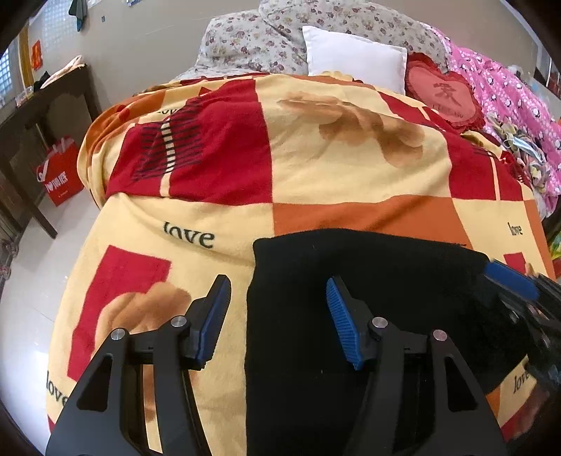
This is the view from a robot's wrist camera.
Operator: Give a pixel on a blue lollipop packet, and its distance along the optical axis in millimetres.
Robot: No blue lollipop packet in this image.
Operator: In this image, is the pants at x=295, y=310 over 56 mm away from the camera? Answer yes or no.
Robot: Yes.
